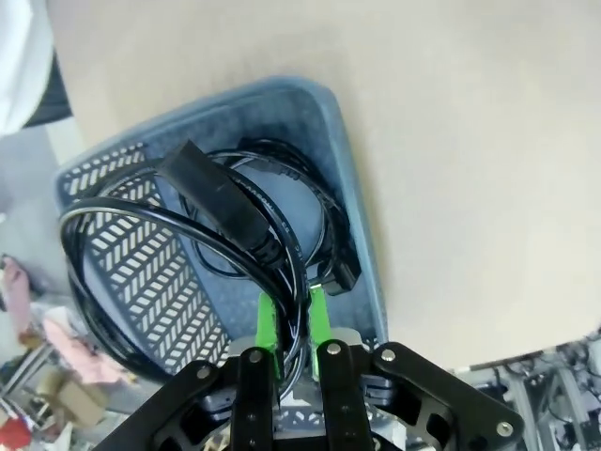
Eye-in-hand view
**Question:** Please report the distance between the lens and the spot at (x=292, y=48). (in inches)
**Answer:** ~10.3 inches

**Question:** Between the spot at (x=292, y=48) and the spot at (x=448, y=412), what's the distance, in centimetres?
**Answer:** ~27.8 centimetres

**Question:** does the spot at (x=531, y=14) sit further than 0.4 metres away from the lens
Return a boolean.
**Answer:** False

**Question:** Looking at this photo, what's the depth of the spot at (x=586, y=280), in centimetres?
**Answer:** ~30.0 centimetres

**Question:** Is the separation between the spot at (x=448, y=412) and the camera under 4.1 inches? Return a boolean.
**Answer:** True

